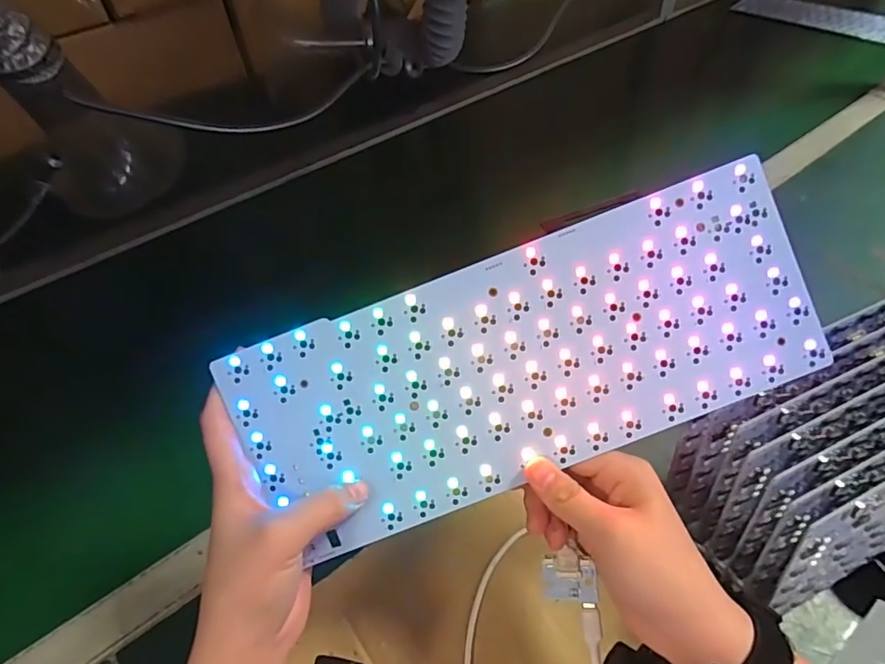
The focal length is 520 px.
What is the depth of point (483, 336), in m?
0.281
